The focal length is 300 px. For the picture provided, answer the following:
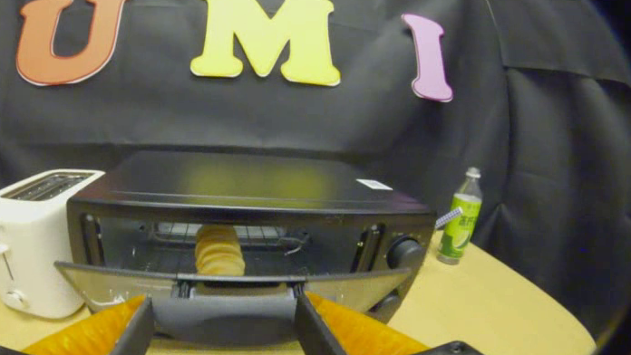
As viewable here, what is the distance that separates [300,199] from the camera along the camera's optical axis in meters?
0.240

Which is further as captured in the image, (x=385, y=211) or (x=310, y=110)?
(x=310, y=110)

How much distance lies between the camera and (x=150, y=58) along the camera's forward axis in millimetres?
518

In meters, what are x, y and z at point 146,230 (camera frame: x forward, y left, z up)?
(0.353, 0.228, -0.084)

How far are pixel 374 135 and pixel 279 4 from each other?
17.14 inches

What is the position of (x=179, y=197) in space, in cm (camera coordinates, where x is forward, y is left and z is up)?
(20.2, 10.0, -1.7)

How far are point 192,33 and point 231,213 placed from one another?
567 millimetres

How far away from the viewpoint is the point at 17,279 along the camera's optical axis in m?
0.163

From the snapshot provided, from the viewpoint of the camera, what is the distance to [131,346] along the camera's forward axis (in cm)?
8.1

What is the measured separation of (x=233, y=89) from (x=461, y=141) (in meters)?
0.684

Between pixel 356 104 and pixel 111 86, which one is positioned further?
pixel 356 104

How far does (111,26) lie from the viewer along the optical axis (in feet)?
1.547

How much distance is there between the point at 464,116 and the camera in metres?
0.840

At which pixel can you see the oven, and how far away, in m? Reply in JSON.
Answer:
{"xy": [246, 218], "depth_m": 0.204}

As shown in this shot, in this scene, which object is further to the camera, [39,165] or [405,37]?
[405,37]

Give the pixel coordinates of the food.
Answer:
(219, 251)

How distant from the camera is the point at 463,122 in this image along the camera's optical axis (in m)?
0.839

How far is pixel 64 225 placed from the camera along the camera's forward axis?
20.3 centimetres

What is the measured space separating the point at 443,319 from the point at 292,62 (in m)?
0.636
